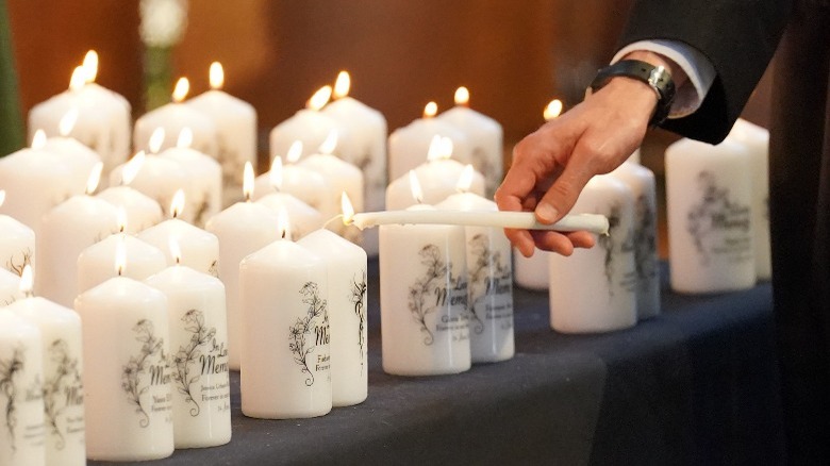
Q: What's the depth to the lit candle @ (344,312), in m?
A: 1.823 m.
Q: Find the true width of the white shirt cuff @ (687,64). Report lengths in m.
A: 0.070 m.
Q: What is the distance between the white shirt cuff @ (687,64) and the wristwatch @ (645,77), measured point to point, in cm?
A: 4.9 cm.
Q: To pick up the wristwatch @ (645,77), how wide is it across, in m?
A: 0.047 m.
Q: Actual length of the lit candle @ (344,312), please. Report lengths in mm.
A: 163 mm.
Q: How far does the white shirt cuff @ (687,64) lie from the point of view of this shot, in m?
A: 1.932 m.
